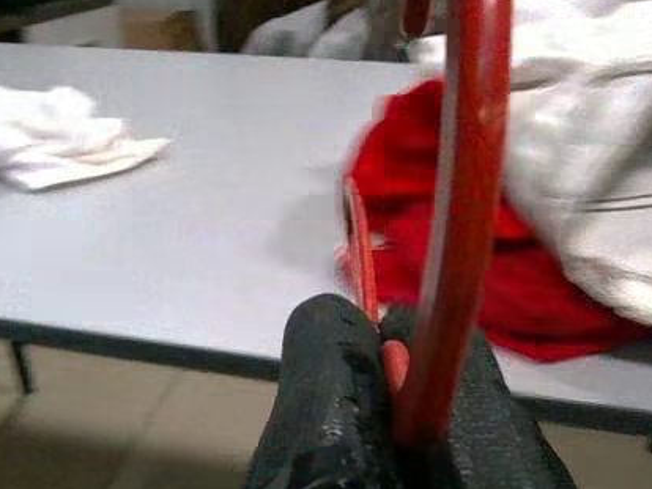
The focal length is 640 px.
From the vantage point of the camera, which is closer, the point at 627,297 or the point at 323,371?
the point at 323,371

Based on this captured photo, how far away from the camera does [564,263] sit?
12.08 inches

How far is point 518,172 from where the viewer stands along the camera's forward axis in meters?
0.334

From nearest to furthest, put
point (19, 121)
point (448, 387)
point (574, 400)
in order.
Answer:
point (448, 387) → point (574, 400) → point (19, 121)

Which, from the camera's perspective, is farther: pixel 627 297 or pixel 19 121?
pixel 19 121

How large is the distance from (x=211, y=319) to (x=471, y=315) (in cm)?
28.9

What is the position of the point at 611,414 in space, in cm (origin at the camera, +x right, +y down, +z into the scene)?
(12.9, 7.7, 28.0)

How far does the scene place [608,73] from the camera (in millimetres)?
322

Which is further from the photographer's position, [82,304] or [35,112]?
[35,112]

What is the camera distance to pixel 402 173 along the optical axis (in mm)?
417

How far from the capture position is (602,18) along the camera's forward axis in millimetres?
449

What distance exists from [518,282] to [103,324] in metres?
0.215

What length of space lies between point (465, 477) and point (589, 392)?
257mm

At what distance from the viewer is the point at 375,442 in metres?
0.061

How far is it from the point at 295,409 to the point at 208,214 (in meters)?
0.393

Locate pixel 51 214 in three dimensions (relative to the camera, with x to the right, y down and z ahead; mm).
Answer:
(-190, -20, 442)

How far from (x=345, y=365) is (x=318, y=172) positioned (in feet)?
1.490

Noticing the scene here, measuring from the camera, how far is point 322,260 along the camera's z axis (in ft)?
1.278

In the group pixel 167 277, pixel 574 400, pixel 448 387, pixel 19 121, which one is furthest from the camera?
pixel 19 121

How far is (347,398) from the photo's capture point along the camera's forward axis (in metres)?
0.063

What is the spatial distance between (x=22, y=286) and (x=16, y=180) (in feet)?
0.493

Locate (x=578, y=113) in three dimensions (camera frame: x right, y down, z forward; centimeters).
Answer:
(12.3, -6.4, 31.4)

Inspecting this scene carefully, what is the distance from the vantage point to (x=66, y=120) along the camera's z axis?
1.711 ft
